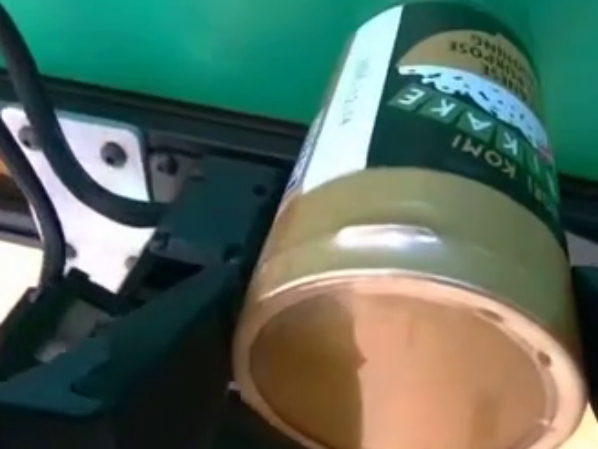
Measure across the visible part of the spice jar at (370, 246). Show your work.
Actual span ~ 5.1 cm
Endpoints: (259, 260), (560, 224)
Span in the image = sqrt((560 - 259)**2 + (260 - 224)**2) = 303 px
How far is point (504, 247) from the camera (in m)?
0.088
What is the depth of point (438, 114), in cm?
11.0
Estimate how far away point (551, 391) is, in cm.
8.9
